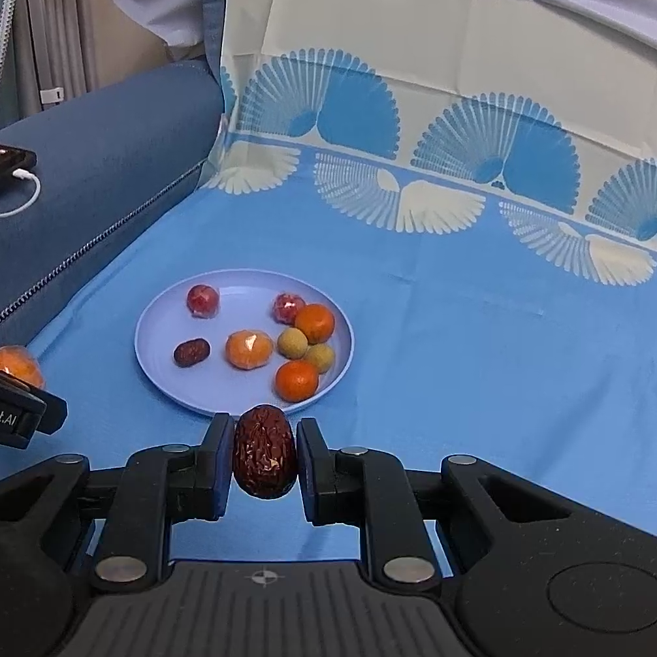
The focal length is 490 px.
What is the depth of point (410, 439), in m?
0.377
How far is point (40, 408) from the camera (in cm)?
15.7
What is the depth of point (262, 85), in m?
0.728
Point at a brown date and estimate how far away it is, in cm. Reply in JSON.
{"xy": [264, 449], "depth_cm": 12.5}
